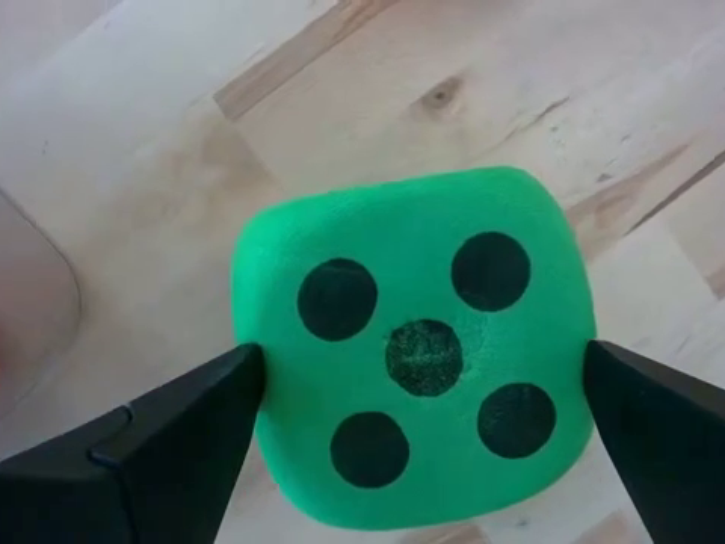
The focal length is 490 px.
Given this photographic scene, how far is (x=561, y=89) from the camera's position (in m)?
0.164

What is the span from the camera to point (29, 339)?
17.0cm

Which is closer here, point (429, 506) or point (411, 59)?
point (429, 506)

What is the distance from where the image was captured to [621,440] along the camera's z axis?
0.091 metres

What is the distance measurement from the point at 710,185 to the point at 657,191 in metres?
0.019

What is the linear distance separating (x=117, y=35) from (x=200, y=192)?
0.187 feet

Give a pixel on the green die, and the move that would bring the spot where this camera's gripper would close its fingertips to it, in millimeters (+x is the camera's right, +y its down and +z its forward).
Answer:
[414,348], offset (-3, -3, -2)

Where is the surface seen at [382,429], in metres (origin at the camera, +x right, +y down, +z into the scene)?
(0.005, 0.035, 0.108)

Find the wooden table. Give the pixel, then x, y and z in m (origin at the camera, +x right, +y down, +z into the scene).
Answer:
(678, 138), at (0.110, -0.046, 0.165)

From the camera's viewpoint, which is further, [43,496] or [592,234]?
[592,234]

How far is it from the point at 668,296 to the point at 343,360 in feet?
0.427

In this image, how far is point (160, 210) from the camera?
0.167 metres

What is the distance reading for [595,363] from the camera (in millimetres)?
99

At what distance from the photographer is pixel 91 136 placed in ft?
0.542

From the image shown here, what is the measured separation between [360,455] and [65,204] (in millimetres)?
132

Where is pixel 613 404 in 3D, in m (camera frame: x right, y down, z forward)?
(0.049, 0.026, 0.093)

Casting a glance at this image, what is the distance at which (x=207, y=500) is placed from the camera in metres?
0.083

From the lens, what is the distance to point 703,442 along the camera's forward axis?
0.070 m

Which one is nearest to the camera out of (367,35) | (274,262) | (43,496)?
(43,496)
